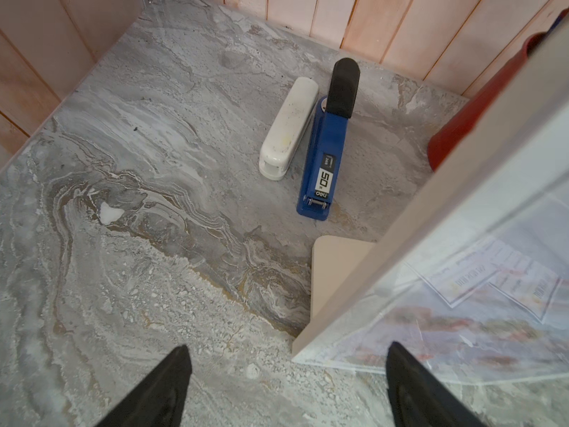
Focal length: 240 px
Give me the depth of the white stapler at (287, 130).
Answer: 9.0 inches
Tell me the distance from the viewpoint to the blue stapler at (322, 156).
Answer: 8.6 inches
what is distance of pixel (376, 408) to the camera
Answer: 7.4 inches
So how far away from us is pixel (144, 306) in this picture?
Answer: 7.7 inches
